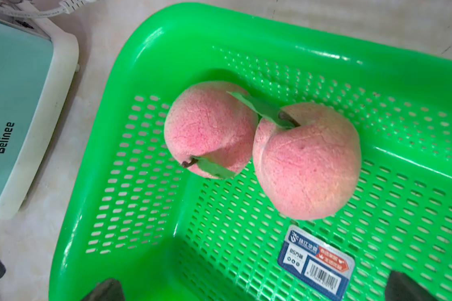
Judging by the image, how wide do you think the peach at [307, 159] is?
0.068m
